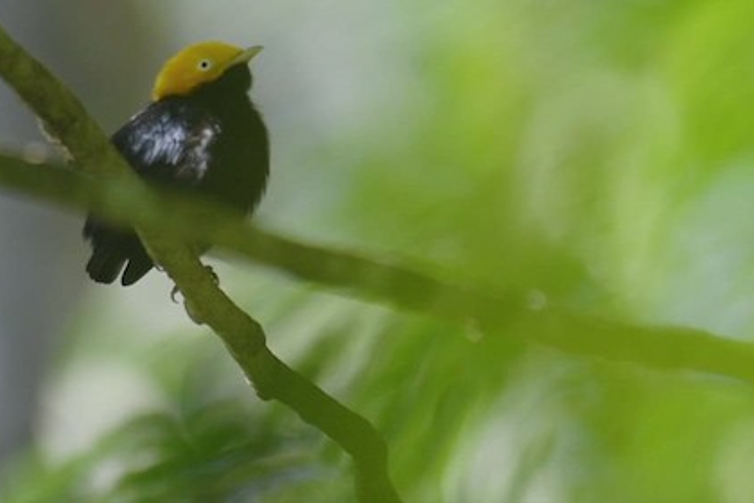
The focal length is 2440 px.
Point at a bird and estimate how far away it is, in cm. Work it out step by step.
Position in the image: (189, 148)
Edge pixels: (105, 282), (252, 47)
Span in the image = √((252 - 105)² + (282 - 47)²) = 277 px
Physical span ≈ 8.2 cm
Distance = focal length · physical span / span in the image = 2440 · 8.2 / 277 = 72.2 cm
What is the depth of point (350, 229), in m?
0.406
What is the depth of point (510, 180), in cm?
40.1
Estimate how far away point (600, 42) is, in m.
0.410
